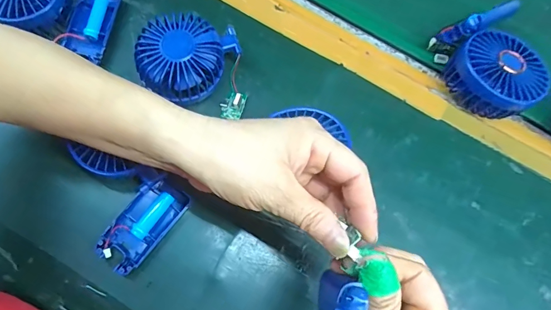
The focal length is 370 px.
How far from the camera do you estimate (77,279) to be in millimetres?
323

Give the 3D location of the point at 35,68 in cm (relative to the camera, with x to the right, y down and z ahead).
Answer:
(-15.9, -5.8, 22.7)

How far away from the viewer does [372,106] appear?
409 millimetres

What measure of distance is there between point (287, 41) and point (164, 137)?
23.5 cm

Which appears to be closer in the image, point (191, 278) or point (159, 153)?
point (159, 153)

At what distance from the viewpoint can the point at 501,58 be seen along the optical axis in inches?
15.71

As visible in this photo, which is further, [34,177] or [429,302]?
[34,177]

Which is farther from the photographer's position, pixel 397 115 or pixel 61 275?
pixel 397 115

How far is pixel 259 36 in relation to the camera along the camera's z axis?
0.405m

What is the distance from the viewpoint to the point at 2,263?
0.313m

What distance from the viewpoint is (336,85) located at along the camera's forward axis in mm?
408

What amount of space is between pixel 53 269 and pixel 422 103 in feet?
1.316

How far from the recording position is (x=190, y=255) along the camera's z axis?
0.341 m

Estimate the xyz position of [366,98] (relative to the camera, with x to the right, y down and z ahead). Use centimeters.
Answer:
(9.1, -5.8, 40.9)

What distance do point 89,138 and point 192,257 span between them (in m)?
0.155

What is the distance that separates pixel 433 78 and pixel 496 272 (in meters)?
0.200

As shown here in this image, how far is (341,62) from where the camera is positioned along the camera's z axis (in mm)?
414

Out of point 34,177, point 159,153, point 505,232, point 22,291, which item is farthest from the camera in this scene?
point 505,232

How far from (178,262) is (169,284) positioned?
2.1 centimetres

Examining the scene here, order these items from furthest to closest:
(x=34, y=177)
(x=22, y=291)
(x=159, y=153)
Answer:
(x=34, y=177) > (x=22, y=291) > (x=159, y=153)

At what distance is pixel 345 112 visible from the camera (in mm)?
401

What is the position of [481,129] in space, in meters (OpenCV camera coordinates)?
(0.205, -0.026, 0.420)

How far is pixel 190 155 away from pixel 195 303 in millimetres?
178
